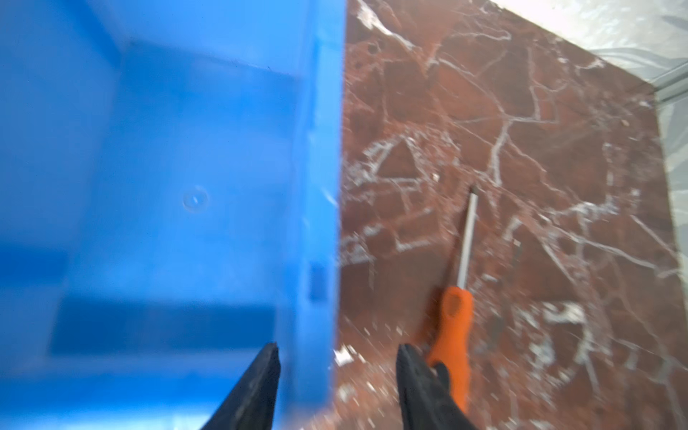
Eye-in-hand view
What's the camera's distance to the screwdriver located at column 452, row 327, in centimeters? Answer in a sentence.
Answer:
The distance from the camera to the screwdriver located at column 452, row 327 is 18.4 cm.
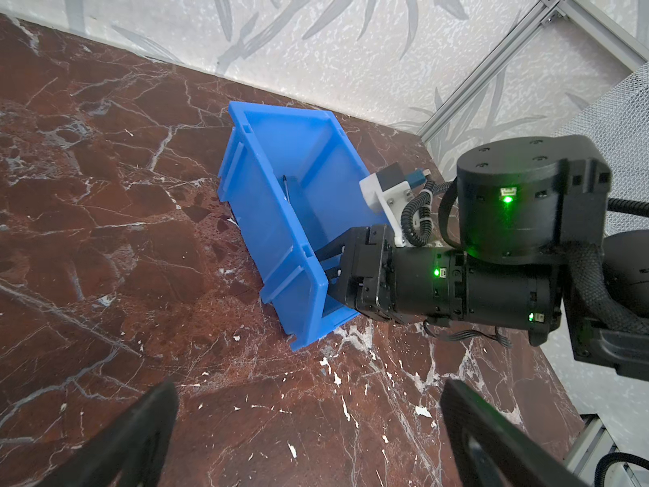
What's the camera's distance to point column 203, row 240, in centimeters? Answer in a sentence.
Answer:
The distance from the camera to point column 203, row 240 is 31.2 cm.
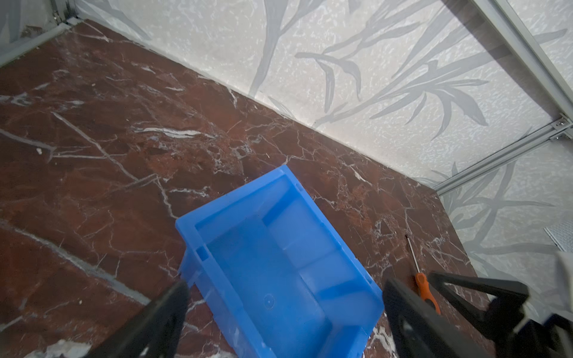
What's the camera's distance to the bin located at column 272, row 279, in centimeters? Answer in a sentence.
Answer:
The distance from the camera to the bin located at column 272, row 279 is 29.9 cm.
